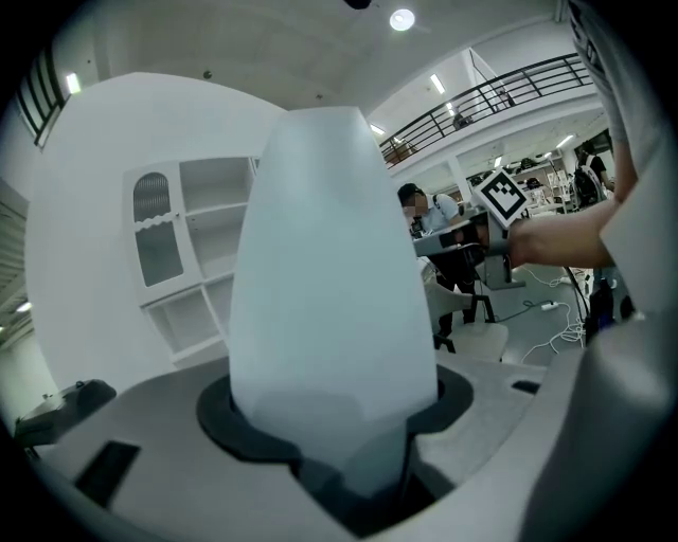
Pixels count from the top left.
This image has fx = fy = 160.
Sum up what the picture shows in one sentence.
A wide-angle camera looks past a large pale tapered piece into a bright workspace with a white shelving unit, people and a device carrying a black-and-white marker.

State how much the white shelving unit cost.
The photo can't show its price.

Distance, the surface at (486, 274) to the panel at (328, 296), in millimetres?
249 millimetres

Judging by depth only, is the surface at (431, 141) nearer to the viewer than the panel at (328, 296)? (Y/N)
N

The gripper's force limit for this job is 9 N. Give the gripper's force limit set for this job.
9 N

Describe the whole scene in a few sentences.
A fisheye view shows a large indoor space with a big, smooth, pale tapered piece in the foreground and a white shelving unit with a small door behind it to the left. On the right, an arm reaches in near a device bearing a square black-and-white marker, with a person in a dark cap, a pale chair and white cables on the floor beyond. A balcony with a dark railing runs above.

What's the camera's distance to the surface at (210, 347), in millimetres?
564 millimetres

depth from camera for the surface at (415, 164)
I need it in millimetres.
3221 millimetres

